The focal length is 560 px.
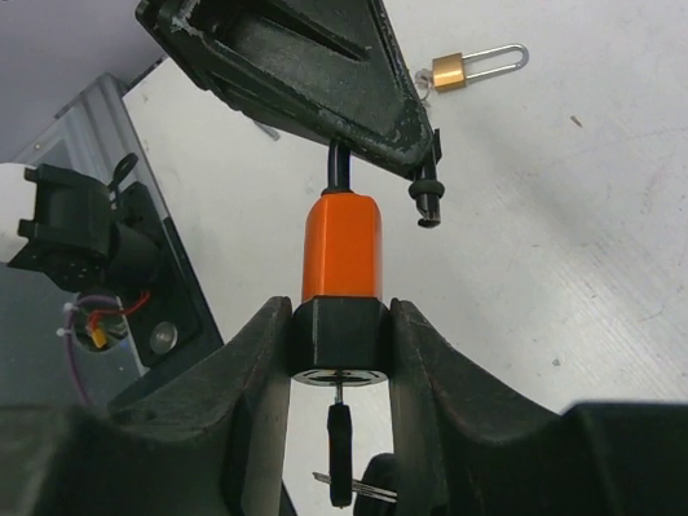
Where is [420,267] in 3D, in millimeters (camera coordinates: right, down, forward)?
(61, 7, 447)

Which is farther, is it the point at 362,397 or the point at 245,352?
the point at 362,397

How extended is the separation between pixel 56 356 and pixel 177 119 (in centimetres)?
28.3

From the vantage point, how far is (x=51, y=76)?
2.210ft

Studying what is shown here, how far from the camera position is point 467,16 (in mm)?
500

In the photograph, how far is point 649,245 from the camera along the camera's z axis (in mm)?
380

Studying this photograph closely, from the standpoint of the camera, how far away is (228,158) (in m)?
0.572

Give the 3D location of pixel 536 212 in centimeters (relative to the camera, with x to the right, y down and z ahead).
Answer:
(14.5, -3.4, 42.0)

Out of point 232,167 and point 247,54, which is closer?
point 247,54

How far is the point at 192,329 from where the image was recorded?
51.5 centimetres

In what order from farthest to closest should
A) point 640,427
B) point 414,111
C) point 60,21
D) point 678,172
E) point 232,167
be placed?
point 60,21 > point 232,167 > point 678,172 > point 414,111 > point 640,427

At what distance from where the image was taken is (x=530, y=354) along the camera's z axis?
39.2 cm

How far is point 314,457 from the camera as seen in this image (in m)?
0.436

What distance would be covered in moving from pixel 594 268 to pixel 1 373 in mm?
604

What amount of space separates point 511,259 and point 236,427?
1.225 feet

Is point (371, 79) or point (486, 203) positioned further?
point (486, 203)

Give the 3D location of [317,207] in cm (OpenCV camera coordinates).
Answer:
(-0.7, -1.3, 14.3)

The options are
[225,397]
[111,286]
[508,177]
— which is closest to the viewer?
[225,397]

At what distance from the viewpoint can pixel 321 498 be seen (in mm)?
424

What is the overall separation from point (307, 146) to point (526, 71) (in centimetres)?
20.7

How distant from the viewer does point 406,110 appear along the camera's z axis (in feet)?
0.536

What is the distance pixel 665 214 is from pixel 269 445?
375 mm

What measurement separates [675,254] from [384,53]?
300 millimetres
